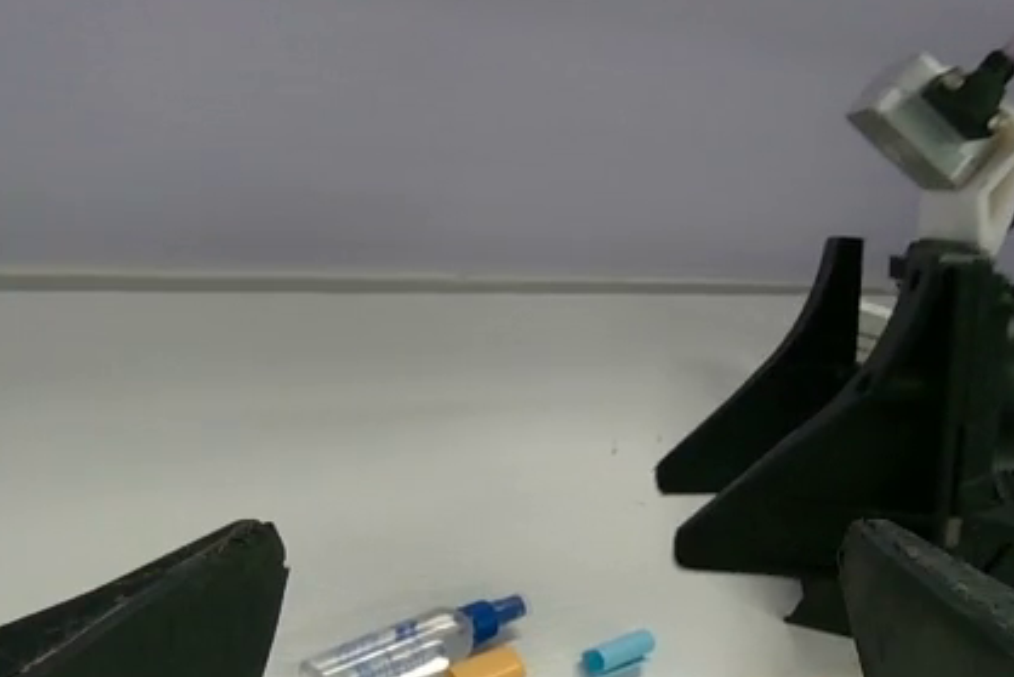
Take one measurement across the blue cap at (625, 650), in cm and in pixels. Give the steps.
Physical size ≈ 4.4 cm
Opposite edges: (583, 664), (654, 641)
Size in pixels = √((654 − 583)² + (664 − 641)²) = 75 px
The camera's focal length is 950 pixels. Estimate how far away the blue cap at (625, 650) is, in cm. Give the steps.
Depth = focal length × physical size / size in pixels = 950 × 4.4 / 75 = 55.7 cm
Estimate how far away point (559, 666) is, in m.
0.54
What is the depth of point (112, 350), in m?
0.61
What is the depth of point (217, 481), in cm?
55.7
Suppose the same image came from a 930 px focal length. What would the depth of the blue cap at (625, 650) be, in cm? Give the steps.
Depth = focal length × physical size / size in pixels = 930 × 4.4 / 75 = 54.6 cm
